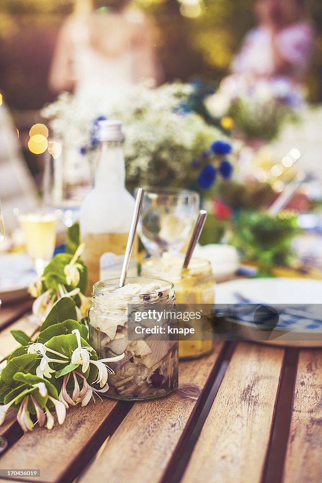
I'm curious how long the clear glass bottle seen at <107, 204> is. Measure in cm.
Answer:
21.6 centimeters
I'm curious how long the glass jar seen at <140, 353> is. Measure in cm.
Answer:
12.5 centimeters
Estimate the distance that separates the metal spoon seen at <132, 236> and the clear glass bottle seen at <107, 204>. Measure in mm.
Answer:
145 millimeters
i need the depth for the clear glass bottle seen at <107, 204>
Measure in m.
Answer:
0.950 meters
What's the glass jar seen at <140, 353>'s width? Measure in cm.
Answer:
8.5 centimeters
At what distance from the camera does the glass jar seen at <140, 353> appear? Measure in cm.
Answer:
76.7 centimeters
